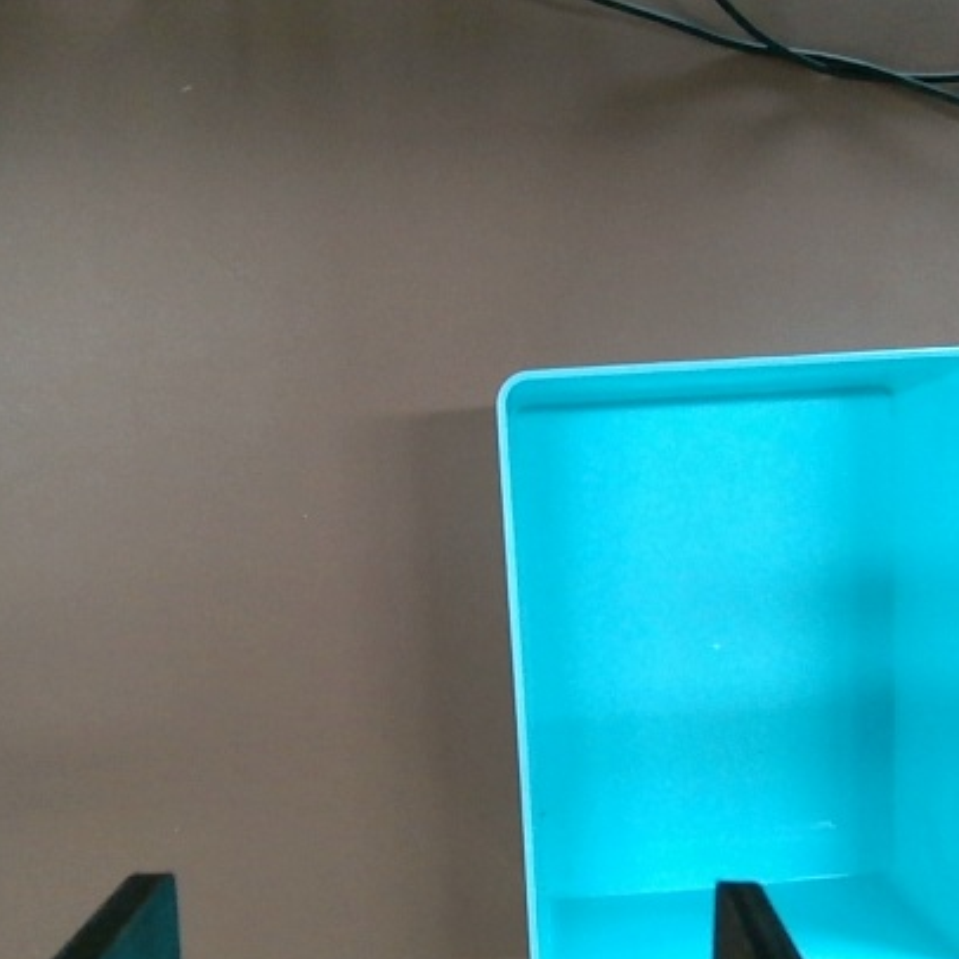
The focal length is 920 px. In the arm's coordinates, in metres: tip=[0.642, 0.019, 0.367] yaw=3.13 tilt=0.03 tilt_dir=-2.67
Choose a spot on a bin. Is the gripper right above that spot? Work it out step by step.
Bin: at (742, 657)
Where the gripper would land: (474, 604)
Gap right in the picture ≈ 0.159 m
Gap up in the picture ≈ -0.035 m
Picture right, in the arm's axes = (cos(yaw), sin(yaw)) = (cos(3.13), sin(3.13)) = (-1.000, 0.012)
Picture up, in the arm's axes = (-sin(yaw), cos(yaw)) = (-0.012, -1.000)
Move = gap right × picture right + gap up × picture up = 0.159 × (-1.000, 0.012) + (-0.035) × (-0.012, -1.000) = (-0.159, 0.037) m
New position = tip + move = (0.642, 0.019) + (-0.159, 0.037) = (0.483, 0.056) m
Distance to move = √((-0.159)² + 0.037²) = 0.163 m
Lined up (within 0.02 m)? 0.163 ≥ 0.02, so no
